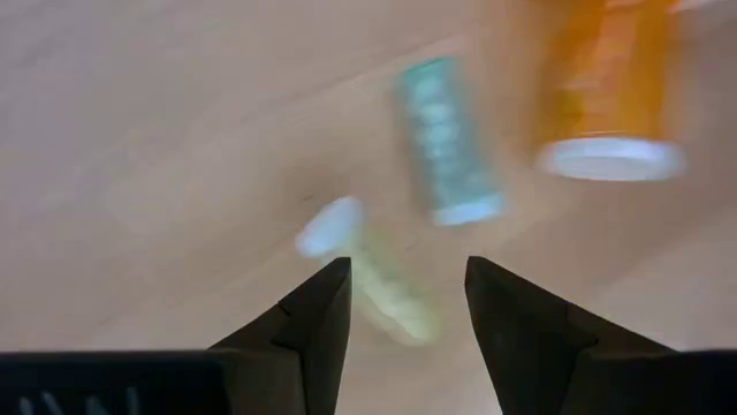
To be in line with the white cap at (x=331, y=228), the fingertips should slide 27 millimeters to the left.
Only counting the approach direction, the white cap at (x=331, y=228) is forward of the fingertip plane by 48 millimeters.
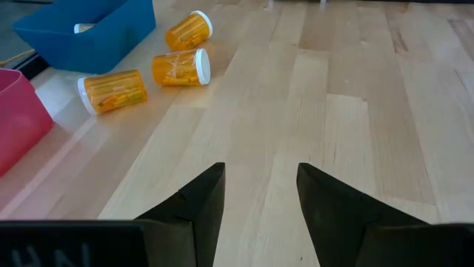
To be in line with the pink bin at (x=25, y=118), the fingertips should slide 246 millimeters to the left.
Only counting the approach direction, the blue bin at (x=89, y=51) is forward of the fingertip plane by 258 millimeters.
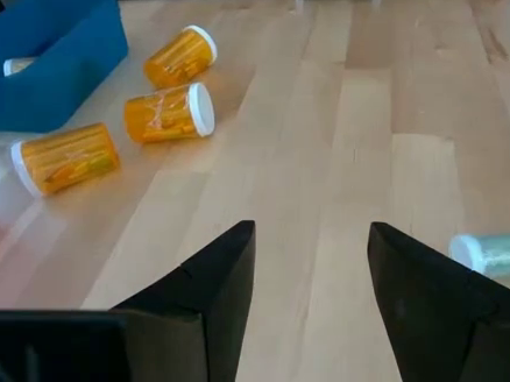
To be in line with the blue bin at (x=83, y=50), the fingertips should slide 215 millimeters to the left.
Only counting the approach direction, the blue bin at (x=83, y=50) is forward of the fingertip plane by 314 millimeters.
